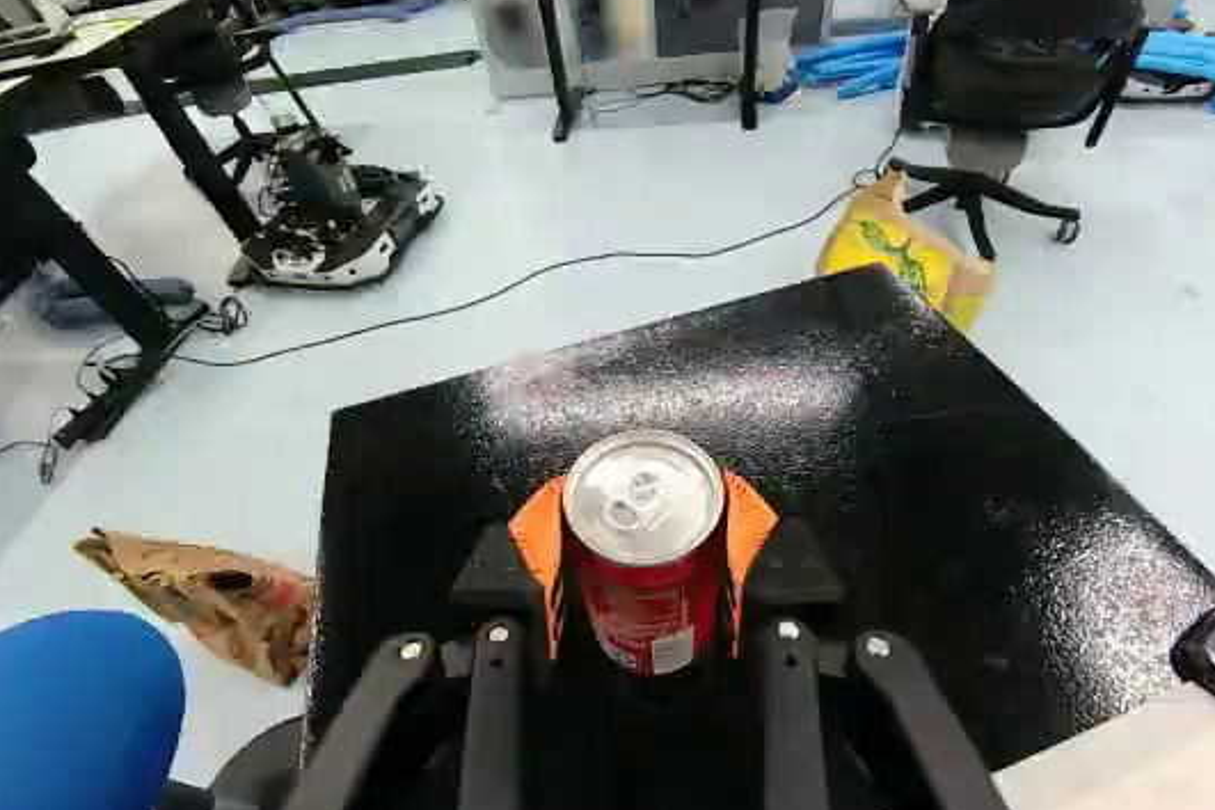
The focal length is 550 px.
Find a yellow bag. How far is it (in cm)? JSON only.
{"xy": [875, 234], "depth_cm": 149.4}
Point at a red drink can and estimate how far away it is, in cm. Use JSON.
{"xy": [646, 493], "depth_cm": 19.1}
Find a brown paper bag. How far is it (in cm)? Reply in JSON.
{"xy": [248, 607], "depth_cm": 89.4}
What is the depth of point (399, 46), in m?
3.669
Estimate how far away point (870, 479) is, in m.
0.335
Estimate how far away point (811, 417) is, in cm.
37.0
